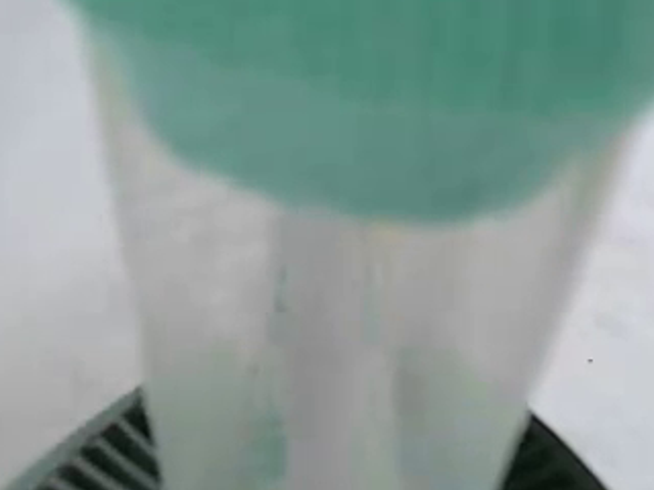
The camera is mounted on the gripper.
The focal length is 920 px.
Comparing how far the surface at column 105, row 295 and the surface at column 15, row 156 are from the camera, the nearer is the surface at column 105, row 295.
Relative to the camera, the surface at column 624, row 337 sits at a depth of 24.7 cm.
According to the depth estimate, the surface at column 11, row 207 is 31.6 cm from the camera.
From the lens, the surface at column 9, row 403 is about 26.6 cm away.
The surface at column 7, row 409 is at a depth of 26.5 cm.
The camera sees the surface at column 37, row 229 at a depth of 30.7 cm.
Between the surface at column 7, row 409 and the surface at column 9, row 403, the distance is 0.2 cm.
